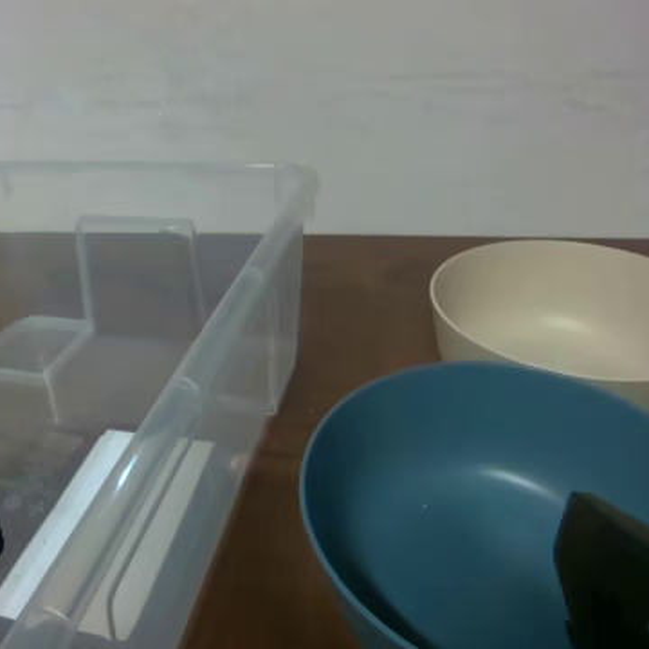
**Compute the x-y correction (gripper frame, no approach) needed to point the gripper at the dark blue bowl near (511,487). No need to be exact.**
The in-plane displacement from the gripper axis to the dark blue bowl near (511,487) amounts to 12 centimetres to the right and 13 centimetres down.

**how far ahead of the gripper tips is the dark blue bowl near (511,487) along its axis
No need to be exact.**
The dark blue bowl near (511,487) is 16 centimetres ahead.

